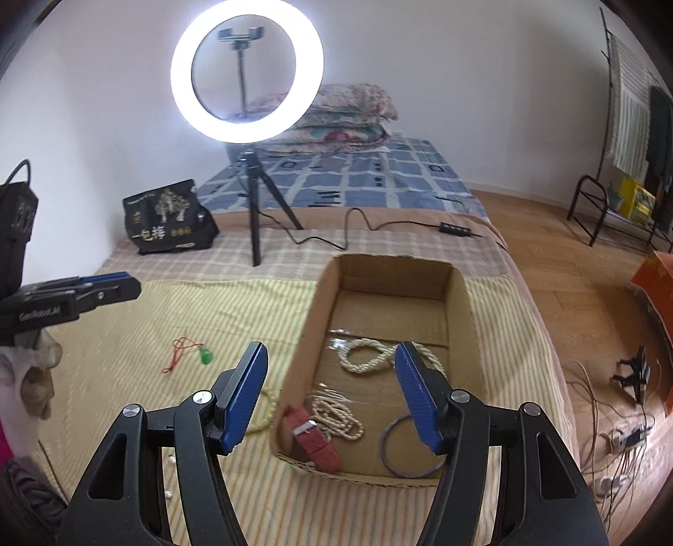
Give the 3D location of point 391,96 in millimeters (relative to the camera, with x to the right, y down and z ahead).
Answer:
(346, -1054, 1193)

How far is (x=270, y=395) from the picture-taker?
0.258 meters

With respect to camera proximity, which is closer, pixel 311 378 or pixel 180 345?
pixel 311 378

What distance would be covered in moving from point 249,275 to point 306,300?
121mm

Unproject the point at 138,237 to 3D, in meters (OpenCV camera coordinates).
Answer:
(-0.454, -0.099, 0.480)

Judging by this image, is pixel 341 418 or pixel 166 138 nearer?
pixel 341 418

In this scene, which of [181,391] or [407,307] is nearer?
[181,391]

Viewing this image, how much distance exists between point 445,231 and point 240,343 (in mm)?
428

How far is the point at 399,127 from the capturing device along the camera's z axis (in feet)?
4.313

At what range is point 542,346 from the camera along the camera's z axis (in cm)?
25.6

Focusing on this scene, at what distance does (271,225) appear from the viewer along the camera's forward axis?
54.6 cm

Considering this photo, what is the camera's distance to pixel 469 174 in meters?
1.416

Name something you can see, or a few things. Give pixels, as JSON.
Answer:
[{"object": "ring", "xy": [388, 445]}]

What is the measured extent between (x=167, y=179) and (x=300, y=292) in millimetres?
731

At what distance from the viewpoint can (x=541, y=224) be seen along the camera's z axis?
3.708ft

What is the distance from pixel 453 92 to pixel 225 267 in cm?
153.2

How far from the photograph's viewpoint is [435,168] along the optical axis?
87.6cm

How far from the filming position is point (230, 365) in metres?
0.292
